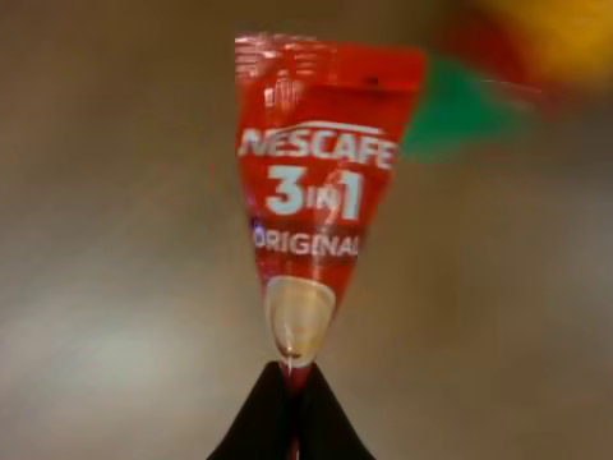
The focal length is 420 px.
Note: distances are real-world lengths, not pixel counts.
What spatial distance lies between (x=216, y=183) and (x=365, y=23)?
107 mm

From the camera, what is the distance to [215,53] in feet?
0.67

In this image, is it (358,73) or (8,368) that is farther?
(8,368)

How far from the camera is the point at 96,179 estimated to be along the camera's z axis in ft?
0.72

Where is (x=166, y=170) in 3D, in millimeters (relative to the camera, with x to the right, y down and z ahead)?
(-74, -31, 215)

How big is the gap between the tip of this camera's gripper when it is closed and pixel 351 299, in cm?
12.4

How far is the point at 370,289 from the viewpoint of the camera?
0.704 ft

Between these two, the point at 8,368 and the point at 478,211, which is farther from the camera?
the point at 8,368

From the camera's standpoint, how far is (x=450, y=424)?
22.1cm

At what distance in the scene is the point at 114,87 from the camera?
211 mm

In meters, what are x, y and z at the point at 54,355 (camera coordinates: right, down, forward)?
(-0.147, 0.074, 0.235)

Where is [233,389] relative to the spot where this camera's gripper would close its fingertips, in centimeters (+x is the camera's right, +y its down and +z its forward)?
(-3.7, 5.4, 13.4)

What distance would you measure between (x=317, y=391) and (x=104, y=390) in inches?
8.26

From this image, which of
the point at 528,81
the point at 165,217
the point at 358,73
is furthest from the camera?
the point at 165,217

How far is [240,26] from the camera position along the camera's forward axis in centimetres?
20.2

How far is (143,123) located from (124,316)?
0.349ft

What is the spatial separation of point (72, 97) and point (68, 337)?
0.14 metres

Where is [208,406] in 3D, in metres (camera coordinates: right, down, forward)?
(-0.055, 0.100, 0.231)

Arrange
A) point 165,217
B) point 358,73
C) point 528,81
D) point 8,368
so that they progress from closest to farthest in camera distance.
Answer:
point 358,73, point 528,81, point 165,217, point 8,368

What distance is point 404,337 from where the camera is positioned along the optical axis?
21.6 cm

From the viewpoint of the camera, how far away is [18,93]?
216 millimetres

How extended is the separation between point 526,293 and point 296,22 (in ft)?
0.57

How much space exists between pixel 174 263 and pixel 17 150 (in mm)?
108

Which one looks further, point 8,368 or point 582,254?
point 8,368

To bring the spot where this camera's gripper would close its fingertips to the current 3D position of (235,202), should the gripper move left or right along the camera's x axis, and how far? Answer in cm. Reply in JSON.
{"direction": "left", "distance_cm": 3.3}

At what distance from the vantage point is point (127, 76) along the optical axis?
210 mm

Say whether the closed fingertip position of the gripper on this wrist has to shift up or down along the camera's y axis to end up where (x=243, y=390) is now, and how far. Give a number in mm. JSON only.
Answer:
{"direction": "down", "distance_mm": 54}
